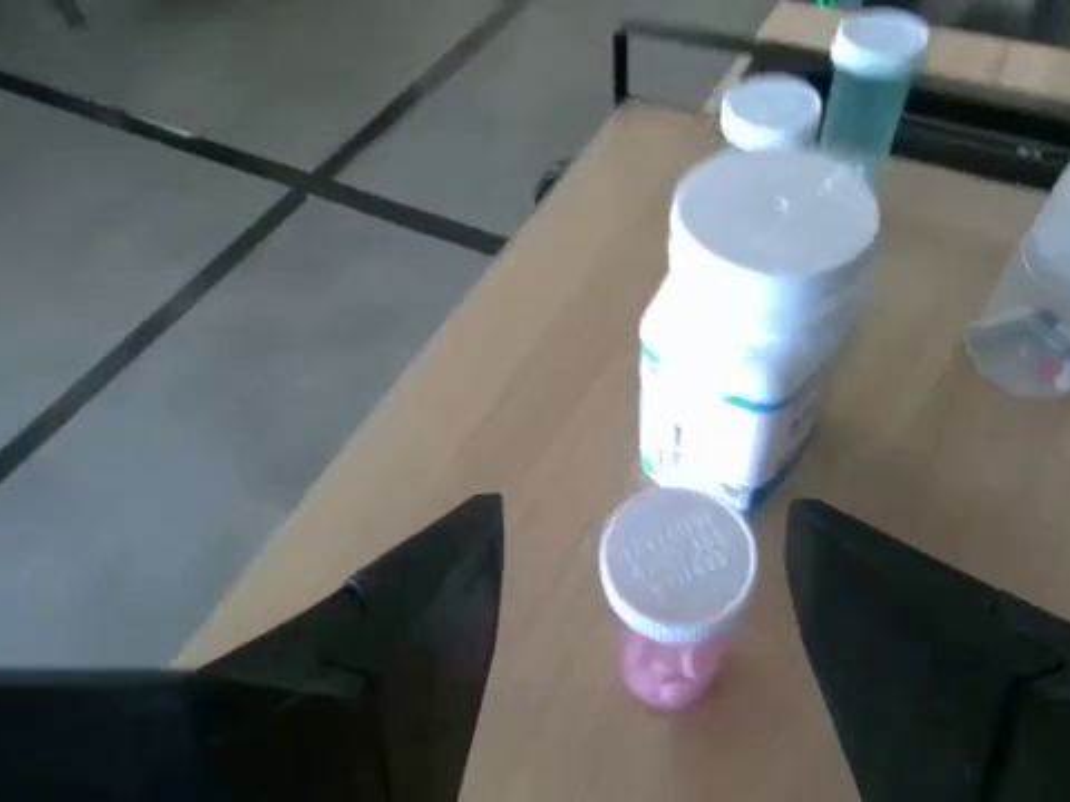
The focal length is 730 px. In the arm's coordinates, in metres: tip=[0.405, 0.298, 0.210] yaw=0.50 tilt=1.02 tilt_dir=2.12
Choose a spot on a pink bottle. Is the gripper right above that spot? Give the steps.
Pink bottle: at (669, 602)
Where the gripper would land: (661, 568)
Error right in the image ≈ 0.001 m
Error up in the image ≈ -0.006 m
Image right, in the arm's axes = (cos(yaw), sin(yaw)) = (cos(0.50), sin(0.50)) = (0.878, 0.479)
Image up, in the arm's axes = (-sin(yaw), cos(yaw)) = (-0.479, 0.878)
Move = error right × image right + error up × image up = 0.001 × (0.878, 0.479) + (-0.006) × (-0.479, 0.878) = (0.004, -0.005) m
New position = tip + move = (0.405, 0.298) + (0.004, -0.005) = (0.409, 0.293) m
Length of the move = √(0.004² + (-0.005)²) = 0.006 m
Lined up (within 0.02 m)? 0.006 < 0.02, so yes
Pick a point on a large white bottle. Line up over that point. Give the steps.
Large white bottle: at (752, 335)
Where the gripper would land: (661, 568)
Error right in the image ≈ 0.020 m
Error up in the image ≈ 0.043 m
Image right, in the arm's axes = (cos(yaw), sin(yaw)) = (cos(0.50), sin(0.50)) = (0.878, 0.479)
Image up, in the arm's axes = (-sin(yaw), cos(yaw)) = (-0.479, 0.878)
Move = error right × image right + error up × image up = 0.020 × (0.878, 0.479) + 0.043 × (-0.479, 0.878) = (-0.003, 0.047) m
New position = tip + move = (0.405, 0.298) + (-0.003, 0.047) = (0.402, 0.345) m
Length of the move = √((-0.003)² + 0.047²) = 0.047 m
Lined up to begin with (within 0.02 m)? 0.047 ≥ 0.02, so no
